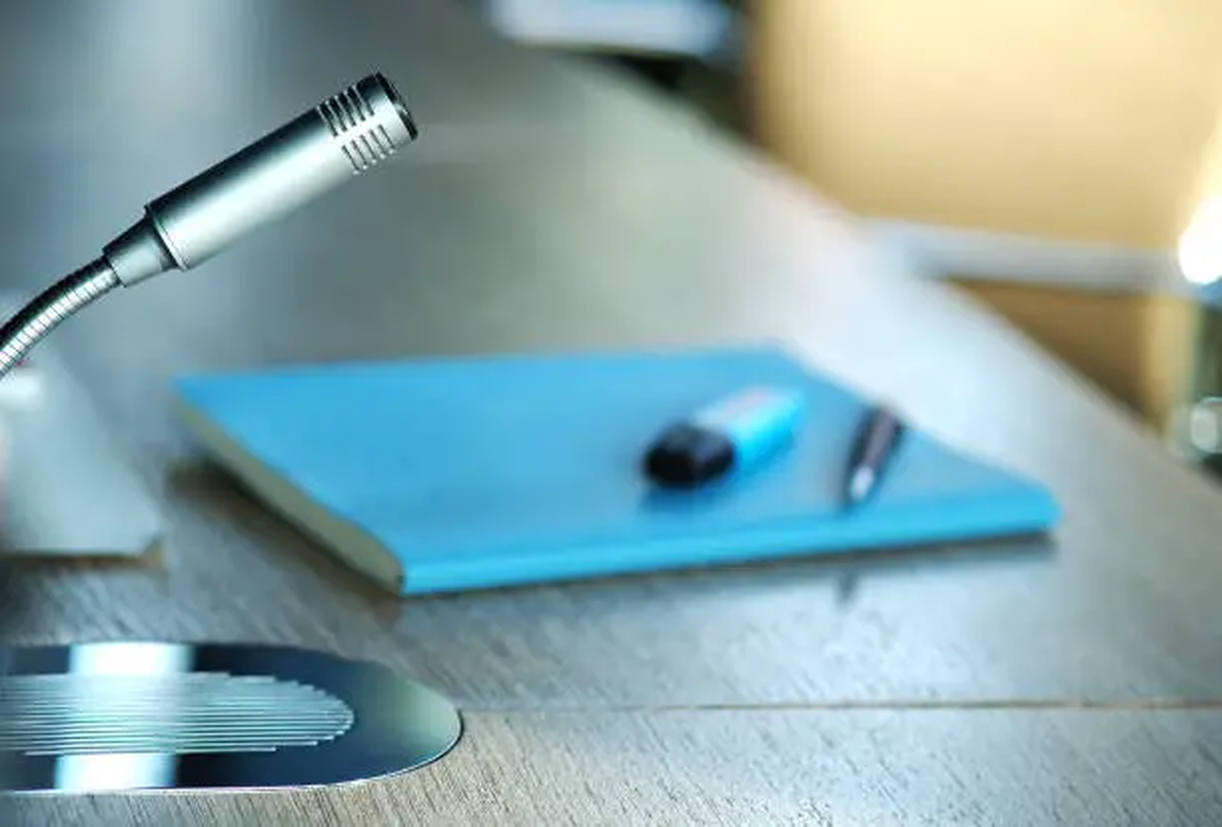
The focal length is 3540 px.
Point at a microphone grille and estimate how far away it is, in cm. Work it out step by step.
Pixel: (366, 122)
Edges: (342, 90), (388, 156)
Apparent size = √((388 − 342)² + (156 − 90)²) = 80 px
True size ≈ 2.2 cm
Depth = focal length × true size / apparent size = 3540 × 2.2 / 80 = 97.4 cm
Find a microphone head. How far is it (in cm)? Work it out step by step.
Pixel: (266, 180)
Edges: (114, 268), (402, 100)
Apparent size = √((402 − 114)² + (268 − 100)²) = 333 px
True size ≈ 9.3 cm
Depth = focal length × true size / apparent size = 3540 × 9.3 / 333 = 98.9 cm
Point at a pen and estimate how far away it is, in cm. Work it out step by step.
Pixel: (871, 454)
Edges: (849, 504), (889, 410)
Apparent size = √((889 − 849)² + (504 − 410)²) = 102 px
True size ≈ 3.8 cm
Depth = focal length × true size / apparent size = 3540 × 3.8 / 102 = 131.9 cm
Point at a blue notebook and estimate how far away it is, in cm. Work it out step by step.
Pixel: (572, 468)
Edges: (194, 432), (1051, 498)
Apparent size = √((1051 − 194)² + (498 − 432)²) = 860 px
True size ≈ 30.8 cm
Depth = focal length × true size / apparent size = 3540 × 30.8 / 860 = 126.8 cm
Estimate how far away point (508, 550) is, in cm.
118.8
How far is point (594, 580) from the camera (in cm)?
120.3
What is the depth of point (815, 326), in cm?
154.3
